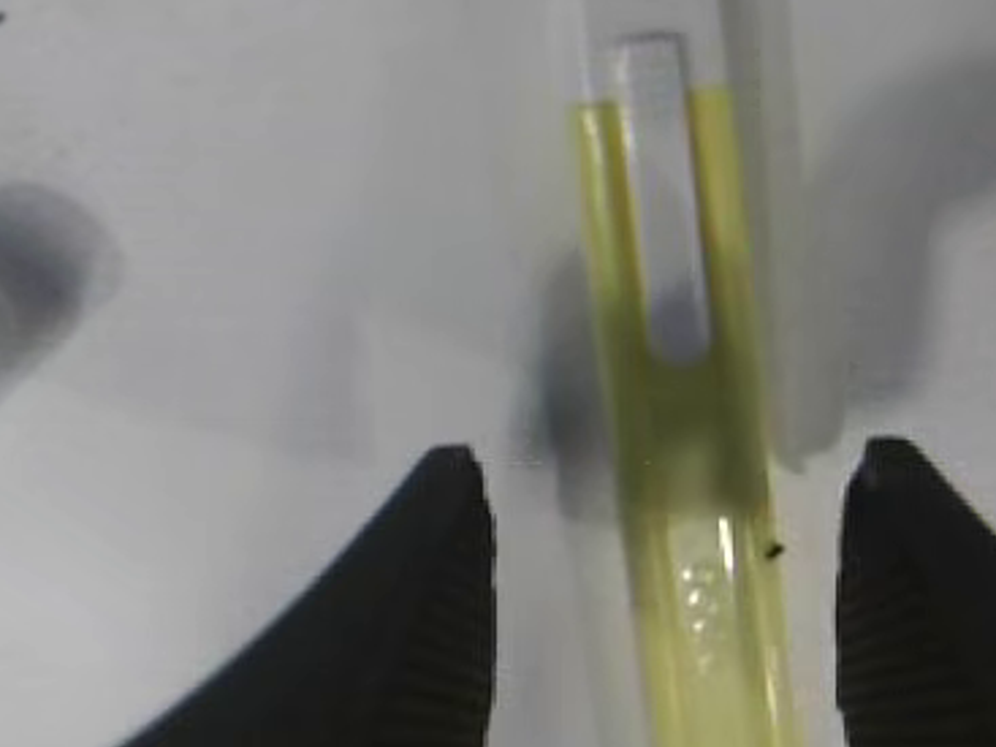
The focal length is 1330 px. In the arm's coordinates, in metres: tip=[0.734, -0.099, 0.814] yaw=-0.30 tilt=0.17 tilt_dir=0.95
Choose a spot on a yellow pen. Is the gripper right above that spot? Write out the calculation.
Yellow pen: at (687, 501)
Going straight down, the gripper lands at: (649, 420)
Offset right in the picture ≈ 0.004 m
Offset up in the picture ≈ -0.009 m
Picture right, in the arm's axes = (cos(yaw), sin(yaw)) = (cos(-0.30), sin(-0.30)) = (0.955, -0.296)
Picture up, in the arm's axes = (-sin(yaw), cos(yaw)) = (0.296, 0.955)
Move = offset right * picture right + offset up * picture up = 0.004 * (0.955, -0.296) + (-0.009) * (0.296, 0.955) = (0.001, -0.010) m
Target = tip + move = (0.734, -0.099) + (0.001, -0.010) = (0.735, -0.109) m
Length of the move = sqrt(0.001^2 + (-0.010)^2) = 0.010 m
Lined up (within 0.02 m)? 0.010 < 0.02, so yes
